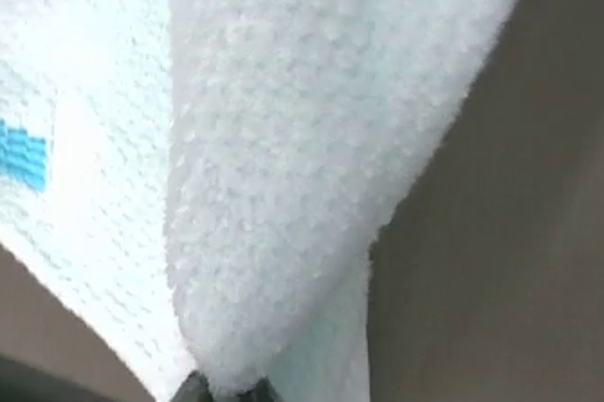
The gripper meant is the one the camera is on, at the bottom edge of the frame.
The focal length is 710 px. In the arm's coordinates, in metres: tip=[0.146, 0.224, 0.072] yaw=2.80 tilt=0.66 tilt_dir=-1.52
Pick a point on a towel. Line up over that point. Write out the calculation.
Towel: at (179, 69)
Going straight down, the gripper lands at: (291, 300)
Gap right in the image ≈ -0.016 m
Gap up in the image ≈ 0.063 m
Image right, in the arm's axes = (cos(yaw), sin(yaw)) = (cos(2.80), sin(2.80)) = (-0.942, 0.335)
Image up, in the arm's axes = (-sin(yaw), cos(yaw)) = (-0.335, -0.942)
Move = gap right · image right + gap up · image up = -0.016 · (-0.942, 0.335) + 0.063 · (-0.335, -0.942) = (-0.006, -0.065) m
Target = tip + move = (0.146, 0.224) + (-0.006, -0.065) = (0.140, 0.159) m
Distance to move = √((-0.006)² + (-0.065)²) = 0.065 m
Lined up before the move (within 0.02 m)? 0.065 ≥ 0.02, so no
